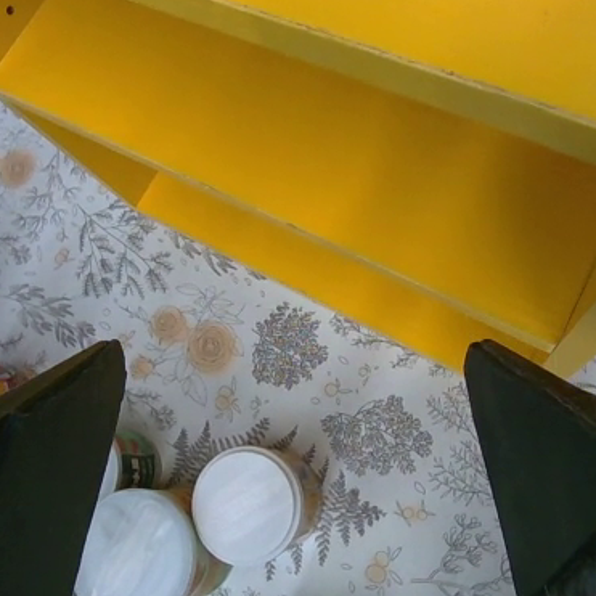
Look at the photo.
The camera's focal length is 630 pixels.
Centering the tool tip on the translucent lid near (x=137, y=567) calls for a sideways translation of 9.0 cm to the left.
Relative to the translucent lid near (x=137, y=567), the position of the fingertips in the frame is higher.
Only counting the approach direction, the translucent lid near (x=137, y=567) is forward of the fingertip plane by 1.5 cm.
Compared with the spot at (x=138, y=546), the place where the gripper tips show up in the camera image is higher.
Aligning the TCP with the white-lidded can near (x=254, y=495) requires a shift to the left.
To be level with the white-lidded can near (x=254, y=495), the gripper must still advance 5.1 cm.
